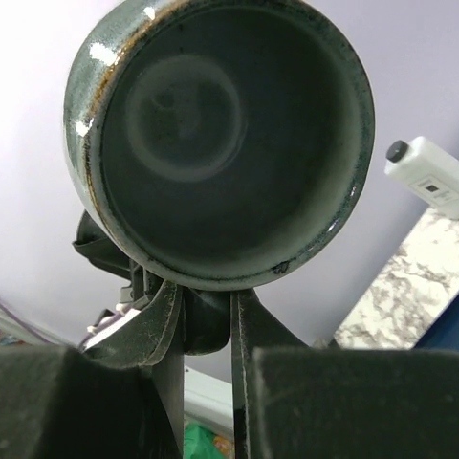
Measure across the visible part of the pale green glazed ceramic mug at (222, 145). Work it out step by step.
Physical size ≈ 8.4 cm
Opposite edges: (67, 145), (372, 145)
Size in the image = 372 - 67 = 305 px
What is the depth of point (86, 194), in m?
0.097
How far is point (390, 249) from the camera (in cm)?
80.0
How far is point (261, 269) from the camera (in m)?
0.115
